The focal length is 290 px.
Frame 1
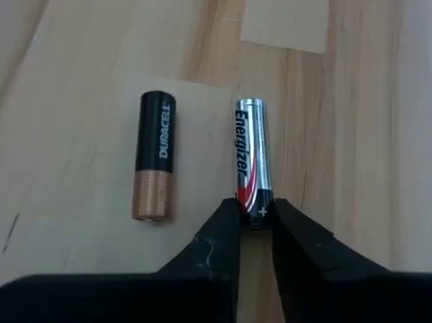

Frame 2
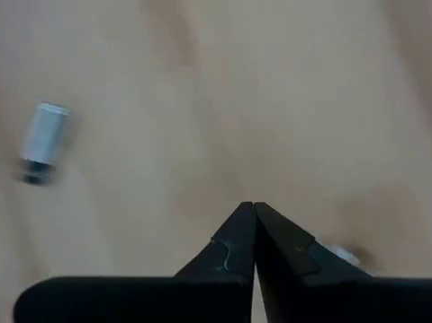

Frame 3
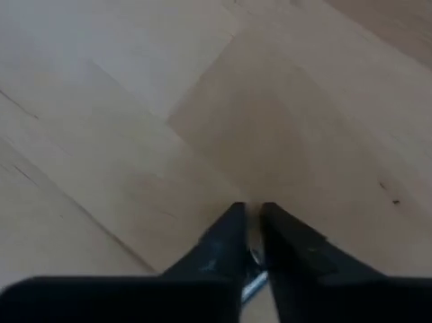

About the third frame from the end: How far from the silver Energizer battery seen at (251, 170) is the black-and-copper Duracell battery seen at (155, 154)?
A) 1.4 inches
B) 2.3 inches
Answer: A
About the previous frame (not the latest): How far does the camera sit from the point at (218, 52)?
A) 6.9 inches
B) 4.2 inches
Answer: A
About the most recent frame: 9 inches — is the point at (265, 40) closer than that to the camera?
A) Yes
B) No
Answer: A
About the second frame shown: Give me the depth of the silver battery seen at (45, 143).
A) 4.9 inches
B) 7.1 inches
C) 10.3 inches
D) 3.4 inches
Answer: B
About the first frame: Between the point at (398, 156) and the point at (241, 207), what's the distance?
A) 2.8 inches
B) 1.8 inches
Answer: A
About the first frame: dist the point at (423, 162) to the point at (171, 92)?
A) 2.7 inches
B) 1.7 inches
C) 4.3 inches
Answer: C
